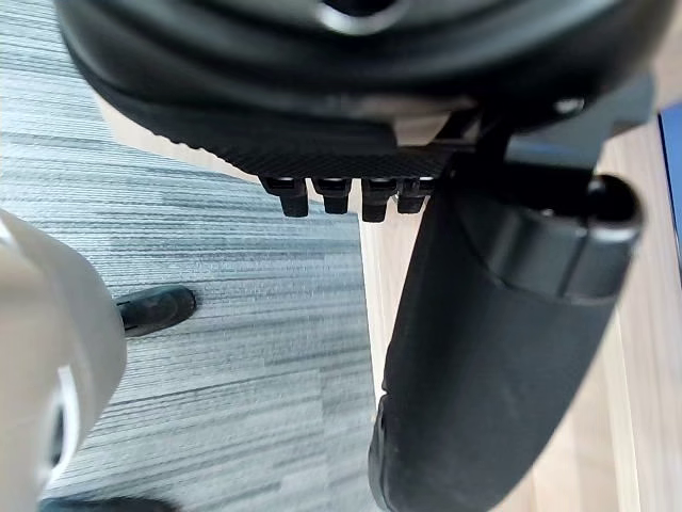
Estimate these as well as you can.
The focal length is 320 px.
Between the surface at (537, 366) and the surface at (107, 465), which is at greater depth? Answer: The surface at (107, 465)
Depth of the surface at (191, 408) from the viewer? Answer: 52 centimeters
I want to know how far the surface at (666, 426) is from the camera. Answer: 27 centimeters
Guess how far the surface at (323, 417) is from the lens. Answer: 62 centimeters
